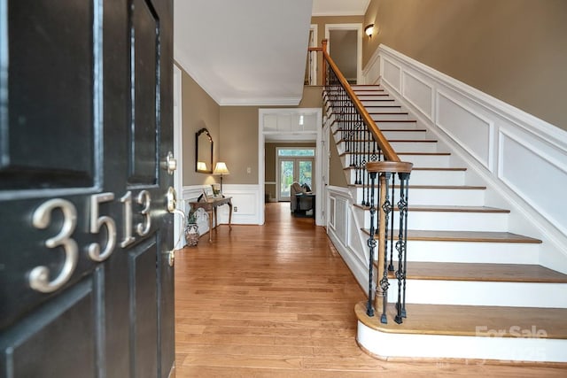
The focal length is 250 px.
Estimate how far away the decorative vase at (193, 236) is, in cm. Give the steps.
Edge pixels: (192, 223), (192, 246)
Actual size: about 33.5 cm
Size in the image = 246 - 223 = 23 px
Depth = focal length * actual size / size in the image = 250 * 33.5 / 23 = 364.1 cm
